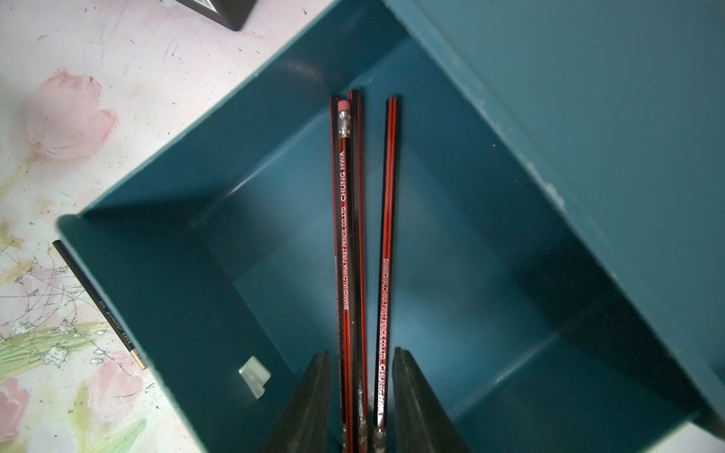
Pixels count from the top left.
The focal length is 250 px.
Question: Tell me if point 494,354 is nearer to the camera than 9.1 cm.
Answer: Nope.

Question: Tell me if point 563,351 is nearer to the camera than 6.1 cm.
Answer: Nope.

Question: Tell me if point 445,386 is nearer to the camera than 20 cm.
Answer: Yep.

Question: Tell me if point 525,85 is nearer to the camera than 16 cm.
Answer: Yep.

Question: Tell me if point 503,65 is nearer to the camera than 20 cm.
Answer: Yep.

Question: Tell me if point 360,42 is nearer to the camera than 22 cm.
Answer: Yep.

